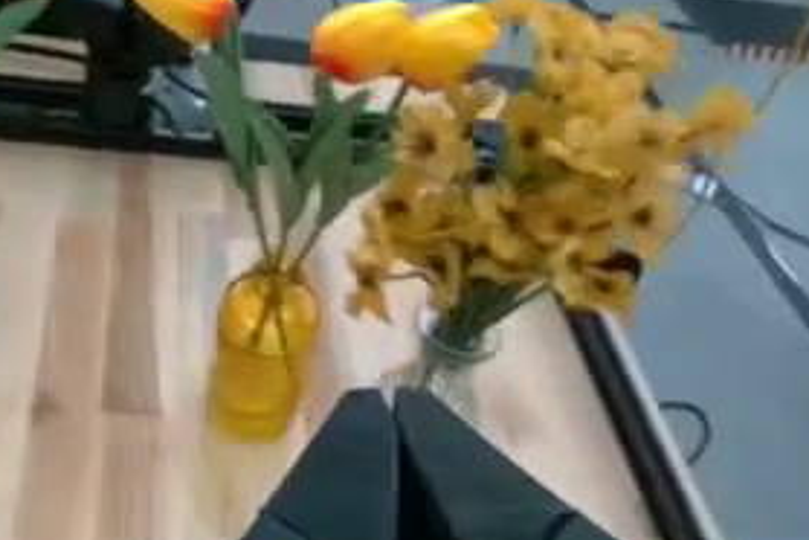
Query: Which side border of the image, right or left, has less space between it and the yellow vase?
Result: Left.
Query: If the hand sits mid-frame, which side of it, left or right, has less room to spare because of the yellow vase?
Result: Left.
